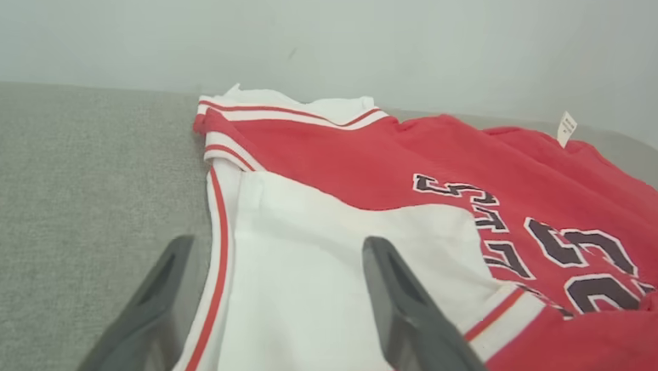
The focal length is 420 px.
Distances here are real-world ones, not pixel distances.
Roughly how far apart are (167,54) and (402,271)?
488mm

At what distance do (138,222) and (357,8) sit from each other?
1.507ft

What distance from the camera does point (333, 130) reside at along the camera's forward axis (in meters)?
0.319

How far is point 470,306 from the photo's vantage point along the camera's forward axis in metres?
0.196

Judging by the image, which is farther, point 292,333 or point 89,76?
point 89,76

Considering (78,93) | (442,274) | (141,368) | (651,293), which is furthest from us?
(78,93)

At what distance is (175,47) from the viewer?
0.497 meters

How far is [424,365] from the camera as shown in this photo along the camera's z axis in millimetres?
74

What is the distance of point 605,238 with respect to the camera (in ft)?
0.984

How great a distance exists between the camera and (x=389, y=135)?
0.344 metres

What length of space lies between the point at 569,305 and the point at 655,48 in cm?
79.2

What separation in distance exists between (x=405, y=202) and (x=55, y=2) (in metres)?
0.427

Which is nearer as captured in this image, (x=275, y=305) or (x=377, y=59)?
(x=275, y=305)

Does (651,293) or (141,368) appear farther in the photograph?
(651,293)

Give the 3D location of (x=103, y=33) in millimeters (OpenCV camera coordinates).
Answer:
(-256, -175, 457)

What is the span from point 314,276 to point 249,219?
0.046 metres

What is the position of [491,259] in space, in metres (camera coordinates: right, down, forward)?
(0.092, 0.043, 0.247)

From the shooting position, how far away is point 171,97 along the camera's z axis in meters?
0.342

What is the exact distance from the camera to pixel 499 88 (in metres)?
0.732

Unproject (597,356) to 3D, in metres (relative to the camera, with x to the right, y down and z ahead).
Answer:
(0.119, 0.076, 0.191)

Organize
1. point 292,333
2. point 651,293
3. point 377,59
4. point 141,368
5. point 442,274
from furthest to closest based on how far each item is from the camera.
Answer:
point 377,59 → point 651,293 → point 442,274 → point 292,333 → point 141,368

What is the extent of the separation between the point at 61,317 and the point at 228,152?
4.88 inches

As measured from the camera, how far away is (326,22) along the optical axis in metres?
0.558
